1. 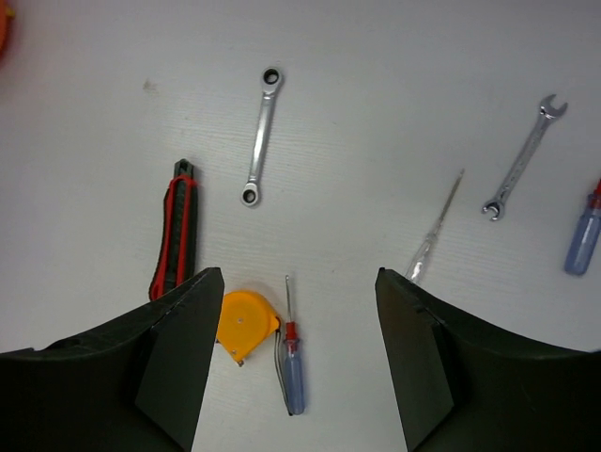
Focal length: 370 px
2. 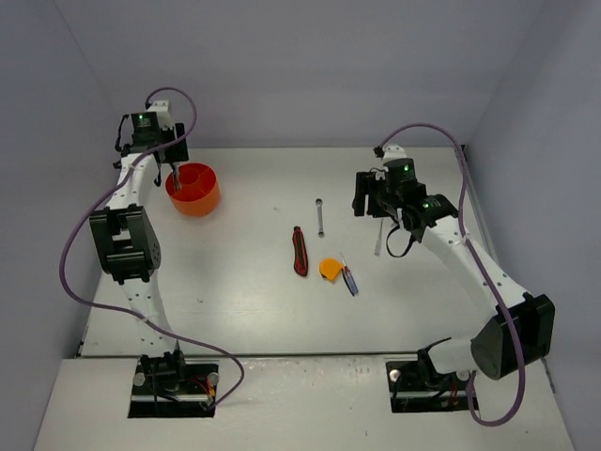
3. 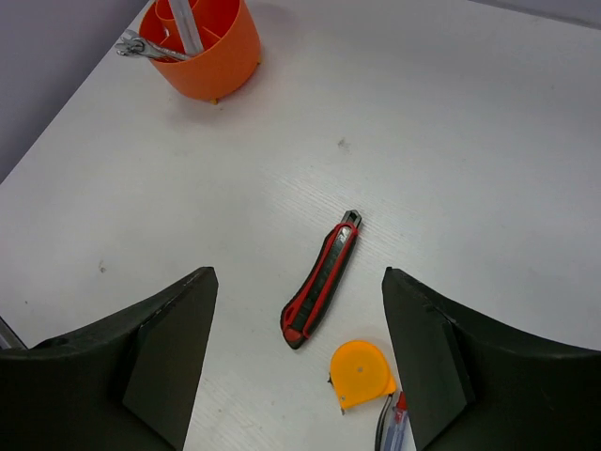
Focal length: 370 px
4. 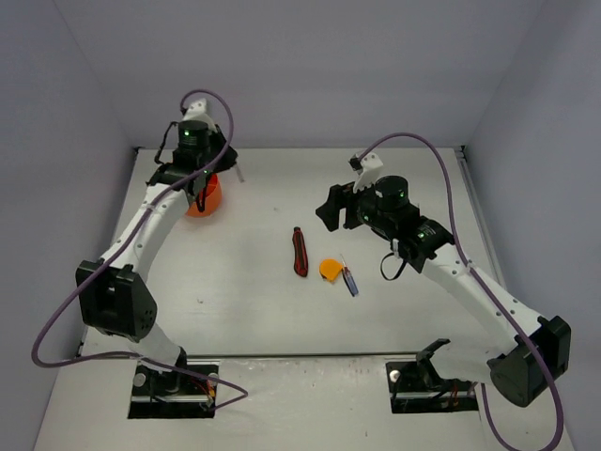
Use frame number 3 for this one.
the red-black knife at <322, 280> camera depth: 392 mm
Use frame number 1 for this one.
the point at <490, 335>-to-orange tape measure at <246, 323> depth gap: 260 mm
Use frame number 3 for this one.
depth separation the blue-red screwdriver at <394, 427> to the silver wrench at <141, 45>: 109 mm
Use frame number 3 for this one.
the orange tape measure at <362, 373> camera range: 347 mm
